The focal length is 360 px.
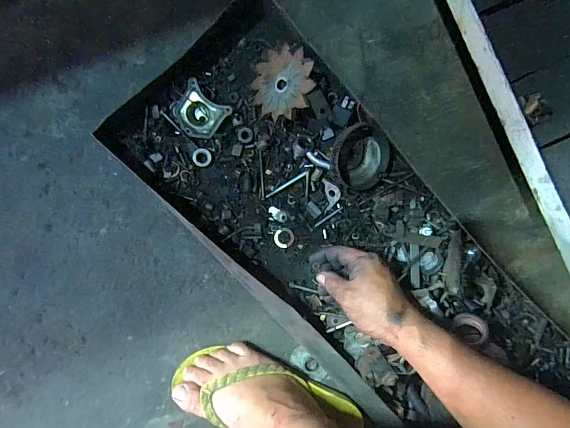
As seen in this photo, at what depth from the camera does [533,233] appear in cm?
58.0

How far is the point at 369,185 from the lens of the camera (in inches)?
21.49

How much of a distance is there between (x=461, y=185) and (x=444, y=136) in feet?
0.270

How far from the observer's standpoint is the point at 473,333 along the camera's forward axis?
48.3 cm

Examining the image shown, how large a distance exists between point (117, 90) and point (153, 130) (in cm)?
10.3

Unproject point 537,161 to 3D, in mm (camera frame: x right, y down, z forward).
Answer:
(311, -65, 449)

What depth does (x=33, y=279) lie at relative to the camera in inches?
21.71

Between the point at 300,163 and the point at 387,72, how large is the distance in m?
0.203

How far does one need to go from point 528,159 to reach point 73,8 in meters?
0.671

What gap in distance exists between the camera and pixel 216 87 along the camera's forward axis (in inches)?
21.52

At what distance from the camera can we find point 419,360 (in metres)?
0.385

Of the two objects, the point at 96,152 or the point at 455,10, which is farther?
the point at 96,152

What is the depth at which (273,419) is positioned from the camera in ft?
1.502

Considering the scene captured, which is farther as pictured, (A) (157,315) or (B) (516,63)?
(A) (157,315)

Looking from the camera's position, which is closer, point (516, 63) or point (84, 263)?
point (516, 63)

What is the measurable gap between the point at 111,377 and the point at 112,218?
0.237m

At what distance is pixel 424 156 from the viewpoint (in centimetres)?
57.2

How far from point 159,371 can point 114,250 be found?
7.70 inches

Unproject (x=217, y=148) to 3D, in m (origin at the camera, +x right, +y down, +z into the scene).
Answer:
(-0.102, -0.098, 0.550)

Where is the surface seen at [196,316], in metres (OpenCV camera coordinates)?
(-0.136, 0.157, 0.559)

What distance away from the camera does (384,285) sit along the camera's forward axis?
1.374ft
